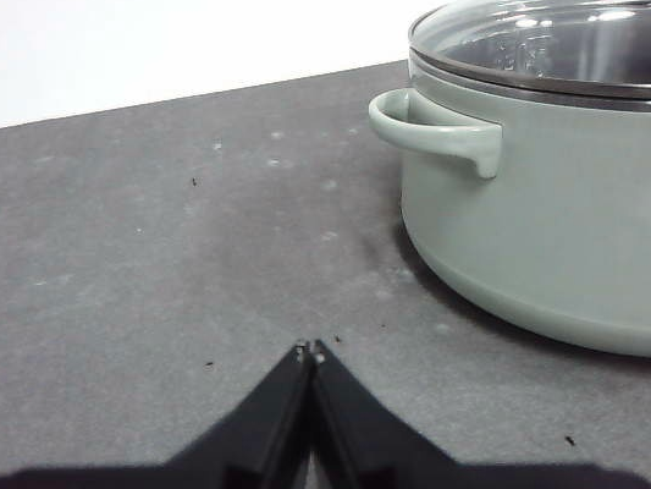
At what distance from the camera does the steamer at x=557, y=223 appear in m? Just the number.
=> 0.242
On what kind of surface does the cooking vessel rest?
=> The cooking vessel rests on a grey, speckled surface.
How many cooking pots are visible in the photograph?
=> One pot
Let me know the depth of the spot at pixel x=589, y=230. (Unit: m) Just the number.
=> 0.236
Does the spot at pixel x=558, y=159 fall at a range of less than 0.3 m from the camera? (Y/N)
=> Y
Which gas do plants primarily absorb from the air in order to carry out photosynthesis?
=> Plants primarily absorb carbon dioxide in order to carry out photosynthesis.
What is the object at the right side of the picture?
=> A pale green pot with a glass lid
How much farther away does the spot at pixel x=188, y=300 sit than the spot at pixel x=572, y=378 in m? Just the number.
=> 0.086
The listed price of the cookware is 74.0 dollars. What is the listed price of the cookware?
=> The listed price of the cookware is 74.0 dollars.
